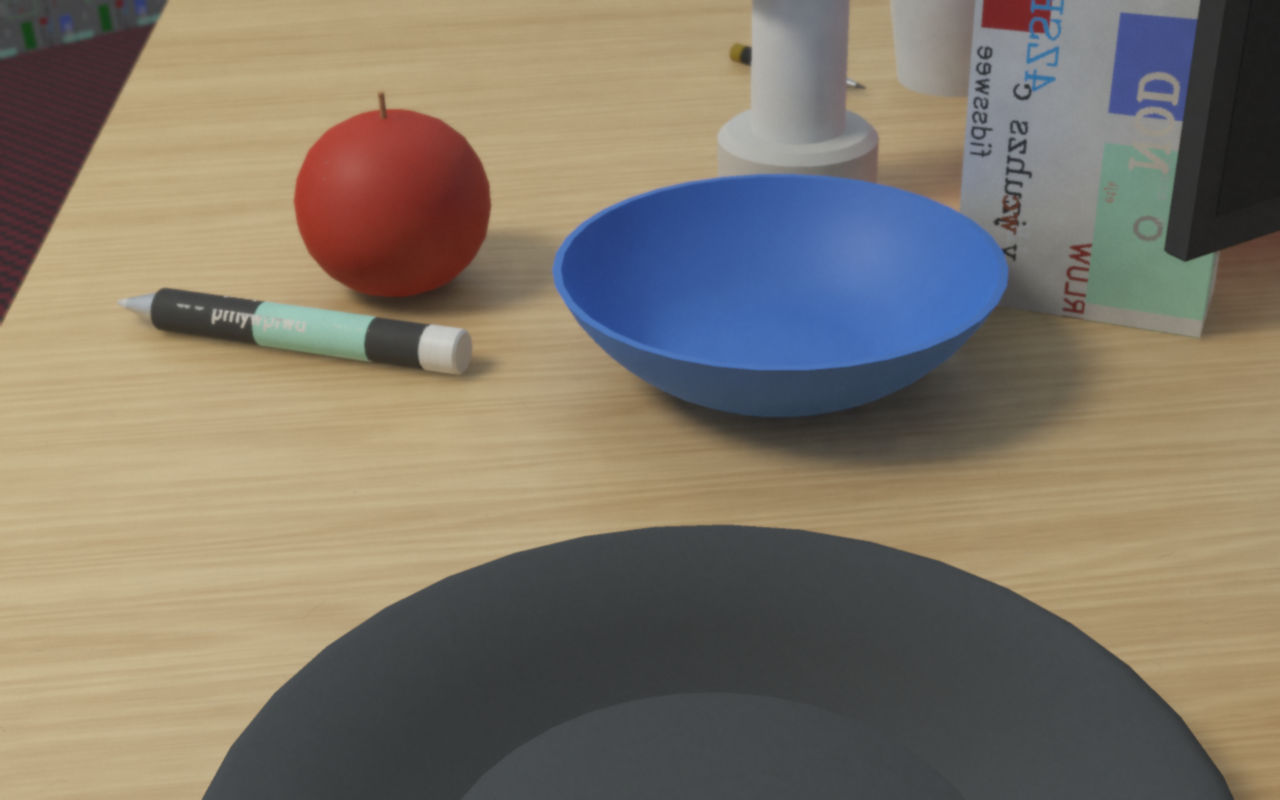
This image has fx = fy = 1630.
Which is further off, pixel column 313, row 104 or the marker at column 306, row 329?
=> Pixel column 313, row 104
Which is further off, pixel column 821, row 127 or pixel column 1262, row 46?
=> Pixel column 821, row 127
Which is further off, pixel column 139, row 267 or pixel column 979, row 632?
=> Pixel column 139, row 267
